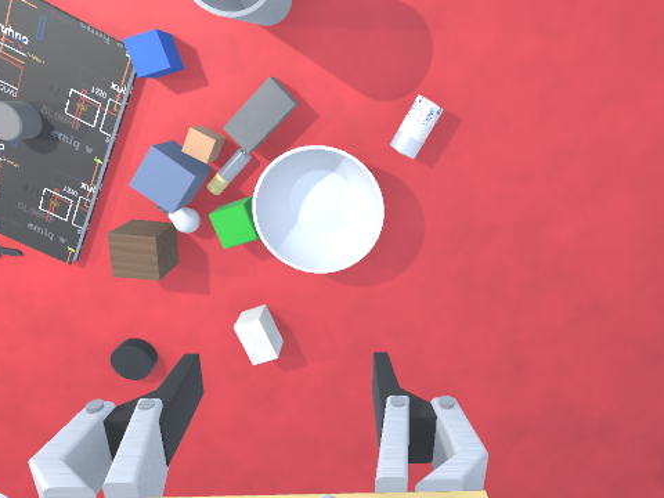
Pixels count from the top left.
> Need the closer of the battery at 417,126 and pixel 494,336 to the camera.
battery at 417,126
> For this image, determine the depth of the bulb at 183,219. Answer in inches.
16.1
> I want to know how far pixel 444,278 is from the camera. Answer in inches.
17.1
